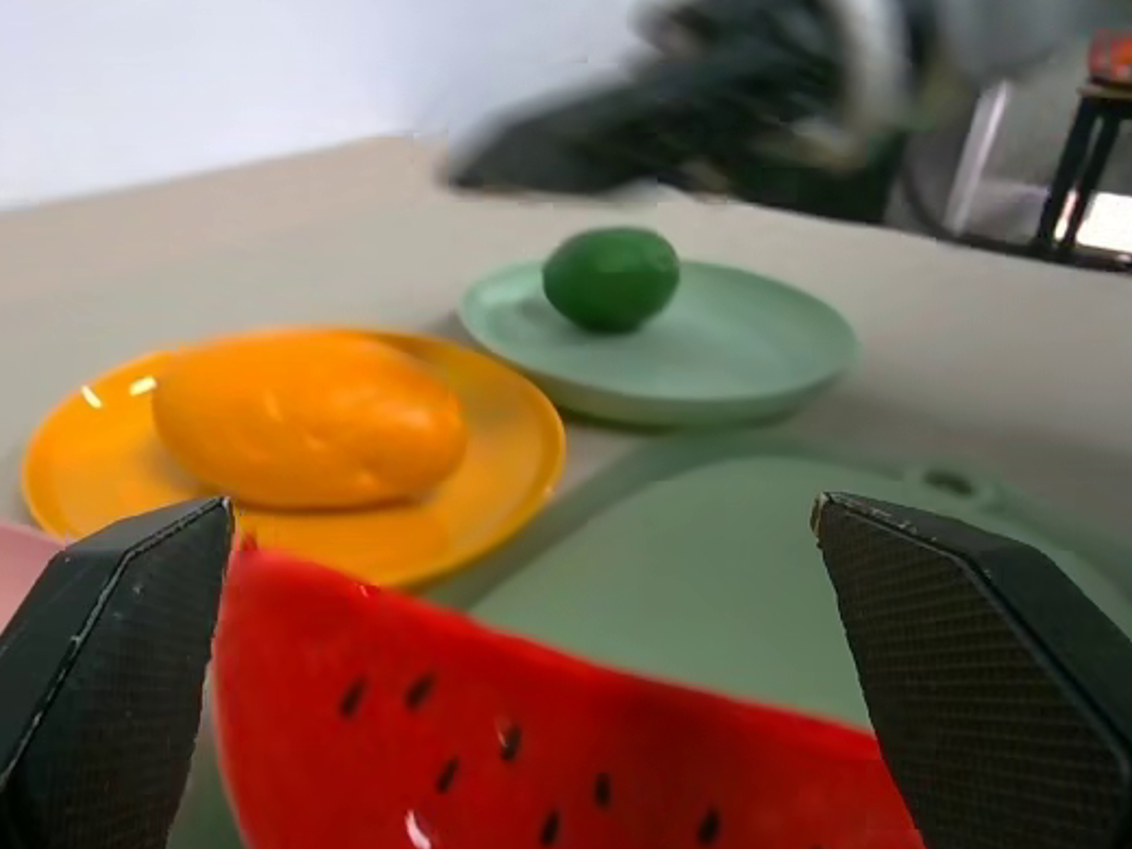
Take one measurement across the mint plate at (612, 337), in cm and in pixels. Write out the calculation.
Physical size: about 18.3 cm
Endpoints: (476, 343), (853, 328)
Apparent size = sqrt((853 - 476)^2 + (343 - 328)^2) = 377 px
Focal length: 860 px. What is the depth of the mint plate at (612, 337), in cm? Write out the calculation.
Depth = focal length * physical size / apparent size = 860 * 18.3 / 377 = 41.7 cm
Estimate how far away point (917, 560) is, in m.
0.082
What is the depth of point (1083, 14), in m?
0.256
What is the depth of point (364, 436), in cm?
28.2
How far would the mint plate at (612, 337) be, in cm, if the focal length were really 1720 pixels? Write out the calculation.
Depth = focal length * physical size / apparent size = 1720 * 18.3 / 377 = 83.5 cm
